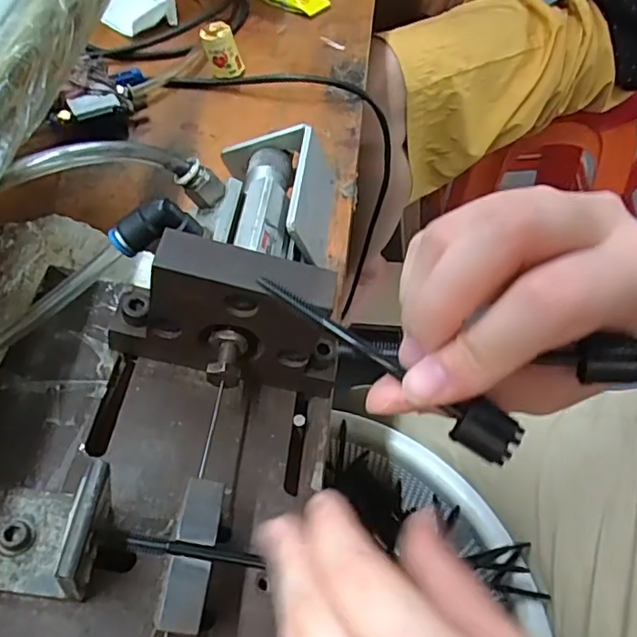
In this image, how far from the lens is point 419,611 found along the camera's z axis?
0.134m

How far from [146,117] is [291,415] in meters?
0.297

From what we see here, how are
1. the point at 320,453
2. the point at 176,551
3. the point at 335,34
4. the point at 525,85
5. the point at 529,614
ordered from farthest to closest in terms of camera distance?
the point at 525,85, the point at 335,34, the point at 529,614, the point at 320,453, the point at 176,551

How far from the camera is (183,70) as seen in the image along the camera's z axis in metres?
0.486

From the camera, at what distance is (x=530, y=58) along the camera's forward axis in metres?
0.706

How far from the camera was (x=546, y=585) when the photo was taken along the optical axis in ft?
1.312

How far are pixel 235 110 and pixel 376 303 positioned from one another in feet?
1.952

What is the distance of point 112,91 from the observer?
435 mm

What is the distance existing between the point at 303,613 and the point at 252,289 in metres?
0.112

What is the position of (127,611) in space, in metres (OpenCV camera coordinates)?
(-0.070, 0.107, 0.210)

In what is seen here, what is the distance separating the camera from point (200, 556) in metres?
0.197

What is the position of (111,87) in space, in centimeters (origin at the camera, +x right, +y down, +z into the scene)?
(-16.0, -17.8, 43.8)

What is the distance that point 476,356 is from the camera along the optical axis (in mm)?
151

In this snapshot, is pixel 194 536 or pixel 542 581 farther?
pixel 542 581

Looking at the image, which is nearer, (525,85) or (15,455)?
(15,455)

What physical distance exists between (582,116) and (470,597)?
2.925 feet

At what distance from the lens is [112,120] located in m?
0.429

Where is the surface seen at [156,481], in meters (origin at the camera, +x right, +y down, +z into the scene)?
(-0.067, 0.067, 0.237)

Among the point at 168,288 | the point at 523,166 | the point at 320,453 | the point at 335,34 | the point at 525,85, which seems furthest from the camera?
the point at 523,166

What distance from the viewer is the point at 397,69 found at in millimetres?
648

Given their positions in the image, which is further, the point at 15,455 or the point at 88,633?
the point at 15,455

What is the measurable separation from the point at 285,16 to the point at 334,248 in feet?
0.995

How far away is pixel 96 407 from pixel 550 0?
2.425ft
